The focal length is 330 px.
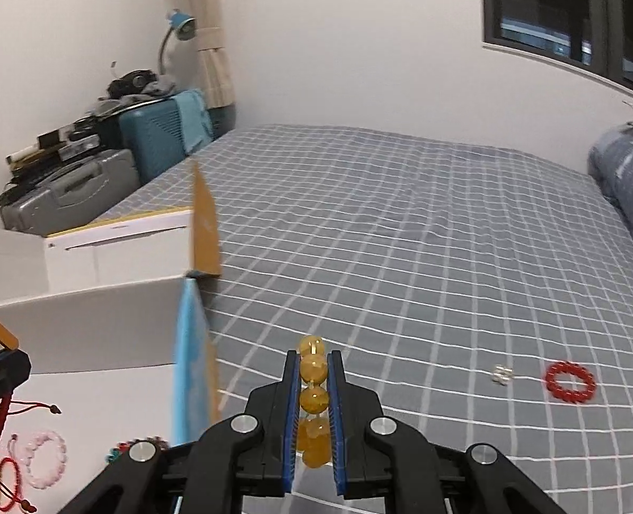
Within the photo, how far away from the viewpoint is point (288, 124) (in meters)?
1.21

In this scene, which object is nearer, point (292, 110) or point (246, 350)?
point (246, 350)

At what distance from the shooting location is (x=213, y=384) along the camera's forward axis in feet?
0.98

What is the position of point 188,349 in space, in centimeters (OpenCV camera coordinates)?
(-9.7, 6.9, 22.6)

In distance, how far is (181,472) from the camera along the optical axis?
58 mm

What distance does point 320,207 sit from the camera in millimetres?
732

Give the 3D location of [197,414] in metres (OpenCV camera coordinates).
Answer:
(-0.088, 0.114, 0.208)

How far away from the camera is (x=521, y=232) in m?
0.64

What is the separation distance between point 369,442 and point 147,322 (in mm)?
303

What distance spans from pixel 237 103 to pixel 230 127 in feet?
0.38

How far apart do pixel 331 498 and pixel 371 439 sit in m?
0.22

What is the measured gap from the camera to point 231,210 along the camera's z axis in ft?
2.40

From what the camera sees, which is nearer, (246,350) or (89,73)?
(246,350)

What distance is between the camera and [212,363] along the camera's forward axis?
318mm

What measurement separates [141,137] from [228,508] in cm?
112.4

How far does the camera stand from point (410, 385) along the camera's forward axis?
12.64 inches

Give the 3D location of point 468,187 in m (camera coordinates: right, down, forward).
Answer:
(0.418, -0.199, 0.823)

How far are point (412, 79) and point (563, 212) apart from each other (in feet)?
2.19

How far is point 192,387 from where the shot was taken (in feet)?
0.69

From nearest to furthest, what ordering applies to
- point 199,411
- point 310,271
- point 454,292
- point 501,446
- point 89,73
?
1. point 199,411
2. point 501,446
3. point 454,292
4. point 310,271
5. point 89,73

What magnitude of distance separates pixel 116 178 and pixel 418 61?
3.483 ft

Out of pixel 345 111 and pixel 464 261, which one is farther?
pixel 345 111

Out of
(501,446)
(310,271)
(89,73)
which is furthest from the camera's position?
(89,73)
